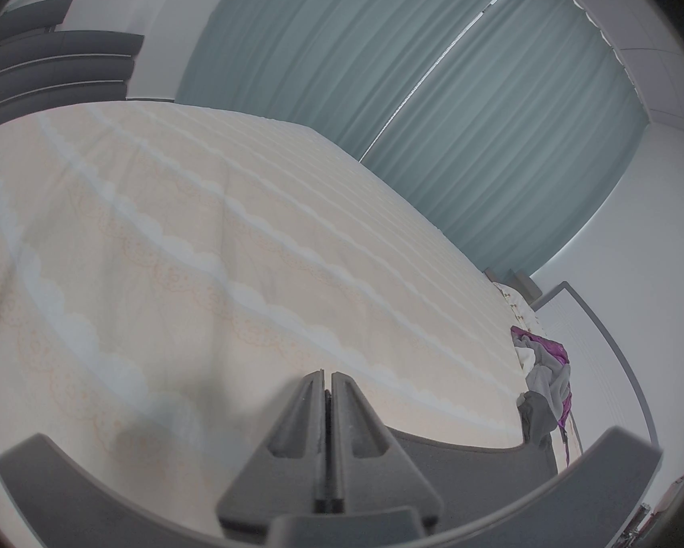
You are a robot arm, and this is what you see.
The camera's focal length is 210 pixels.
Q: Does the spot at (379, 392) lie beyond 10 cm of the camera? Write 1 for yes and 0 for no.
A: 1
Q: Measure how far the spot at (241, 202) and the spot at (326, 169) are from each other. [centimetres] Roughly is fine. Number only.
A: 36
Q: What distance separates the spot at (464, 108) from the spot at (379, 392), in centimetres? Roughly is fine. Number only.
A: 160
